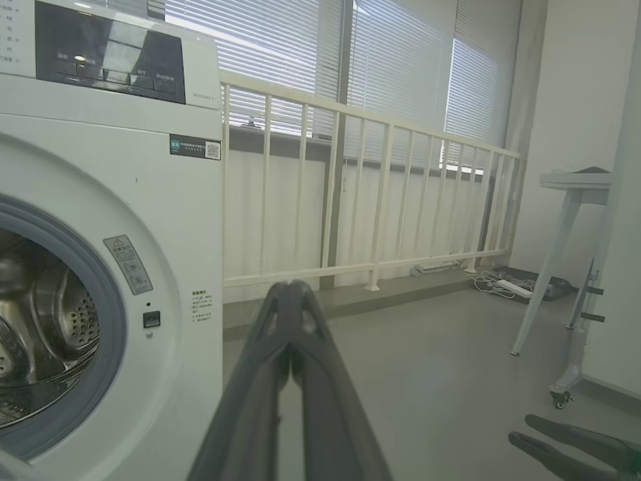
| distance from camera to the power strip at pixel (505, 286) | 205.6 cm. |
| the white railing at pixel (372, 194) range from camera | 165.6 cm. |
| the spot at pixel (196, 38) distance to camera | 38.4 cm. |
| distance from the white railing at pixel (372, 194) to the spot at pixel (415, 148) | 36.1 cm. |
